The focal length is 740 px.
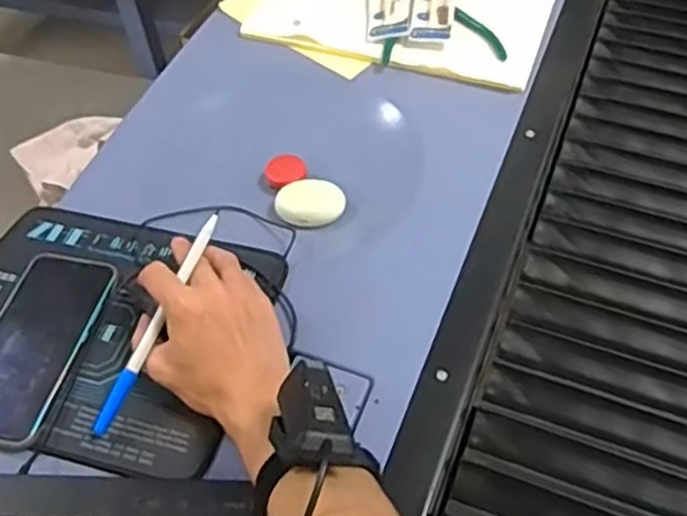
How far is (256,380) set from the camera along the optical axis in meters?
0.49

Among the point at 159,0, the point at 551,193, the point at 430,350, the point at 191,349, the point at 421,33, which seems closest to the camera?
the point at 191,349

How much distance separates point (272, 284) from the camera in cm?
58.7

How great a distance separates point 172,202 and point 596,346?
15.30 inches

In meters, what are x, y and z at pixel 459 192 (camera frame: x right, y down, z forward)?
(0.103, -0.058, 0.653)

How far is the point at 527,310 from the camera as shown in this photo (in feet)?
1.90

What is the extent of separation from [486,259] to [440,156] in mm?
126

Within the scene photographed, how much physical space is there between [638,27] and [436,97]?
0.815 ft

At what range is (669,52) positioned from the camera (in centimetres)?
76.8

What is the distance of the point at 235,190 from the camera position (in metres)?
0.69

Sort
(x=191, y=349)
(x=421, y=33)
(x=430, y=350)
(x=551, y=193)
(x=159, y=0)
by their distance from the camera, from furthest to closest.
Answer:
(x=159, y=0) > (x=421, y=33) > (x=551, y=193) > (x=430, y=350) > (x=191, y=349)

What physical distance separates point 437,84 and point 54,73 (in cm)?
77.6

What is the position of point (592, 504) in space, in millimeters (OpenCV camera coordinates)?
(168, 166, 498)

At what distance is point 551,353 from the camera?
561mm

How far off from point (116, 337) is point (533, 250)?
345 millimetres

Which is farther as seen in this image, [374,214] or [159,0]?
[159,0]

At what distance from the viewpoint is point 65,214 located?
0.65m

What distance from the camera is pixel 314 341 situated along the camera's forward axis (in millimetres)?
564

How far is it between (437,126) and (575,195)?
14.6 centimetres

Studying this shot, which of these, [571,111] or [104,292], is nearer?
[104,292]

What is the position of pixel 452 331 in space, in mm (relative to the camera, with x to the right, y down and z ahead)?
(84, 56, 566)

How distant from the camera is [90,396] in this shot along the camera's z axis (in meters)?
0.54

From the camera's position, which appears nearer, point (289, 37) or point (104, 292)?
point (104, 292)
